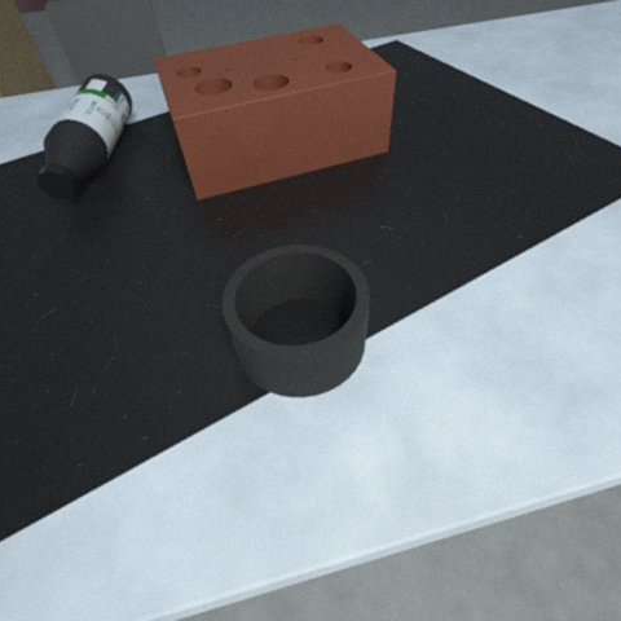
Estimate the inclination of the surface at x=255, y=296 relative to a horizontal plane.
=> 90 deg
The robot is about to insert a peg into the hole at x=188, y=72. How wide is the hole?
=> 23 millimeters
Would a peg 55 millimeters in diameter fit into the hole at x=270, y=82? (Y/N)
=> N
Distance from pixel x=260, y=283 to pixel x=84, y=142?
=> 251 millimeters
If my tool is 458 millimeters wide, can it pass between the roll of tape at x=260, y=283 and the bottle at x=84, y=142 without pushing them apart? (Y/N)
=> N
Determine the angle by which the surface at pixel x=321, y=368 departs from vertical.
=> 0 deg
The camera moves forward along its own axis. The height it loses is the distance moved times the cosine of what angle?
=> 39 deg
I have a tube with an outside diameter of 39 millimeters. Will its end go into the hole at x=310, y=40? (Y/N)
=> N
